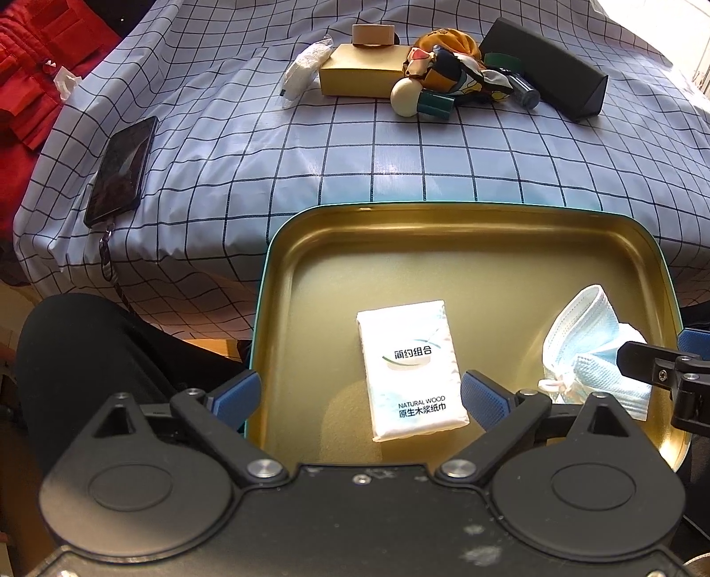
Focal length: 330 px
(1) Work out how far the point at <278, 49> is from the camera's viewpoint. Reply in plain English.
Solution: 0.373 m or so.
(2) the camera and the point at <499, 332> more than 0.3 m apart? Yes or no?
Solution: No.
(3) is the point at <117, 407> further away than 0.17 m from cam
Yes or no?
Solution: No.
